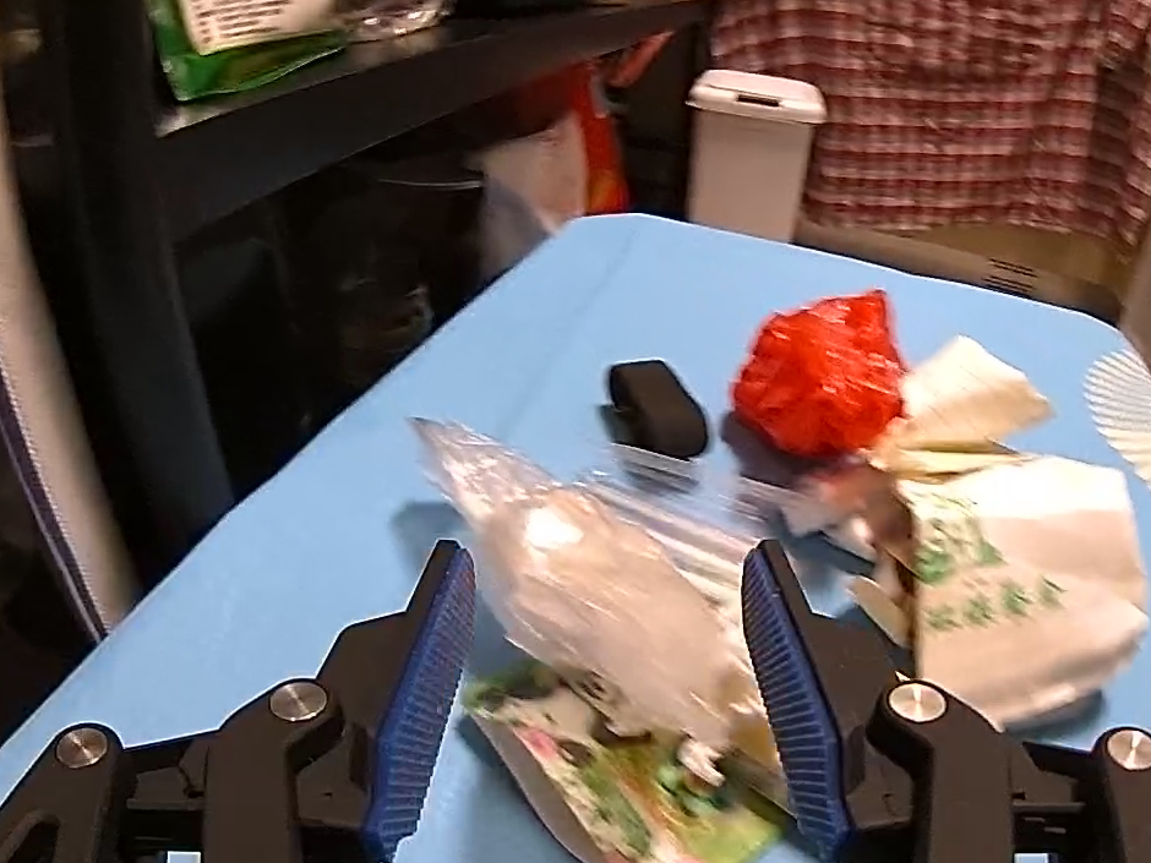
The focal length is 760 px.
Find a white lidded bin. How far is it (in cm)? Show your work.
Pixel: (753, 148)
Opposite edges: (691, 140), (807, 165)
Span in the image = √((807 − 691)² + (165 − 140)²) = 119 px
Physical span ≈ 17.4 cm
Depth = focal length × physical span ÷ span in the image = 760 × 17.4 ÷ 119 = 111.1 cm
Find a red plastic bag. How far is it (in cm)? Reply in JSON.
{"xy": [814, 372], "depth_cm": 28.0}
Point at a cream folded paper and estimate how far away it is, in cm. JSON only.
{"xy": [967, 387], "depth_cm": 28.3}
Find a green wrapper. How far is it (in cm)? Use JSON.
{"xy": [647, 808], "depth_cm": 18.2}
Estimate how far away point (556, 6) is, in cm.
62.5
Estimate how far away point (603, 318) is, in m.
0.451
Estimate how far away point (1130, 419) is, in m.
0.399
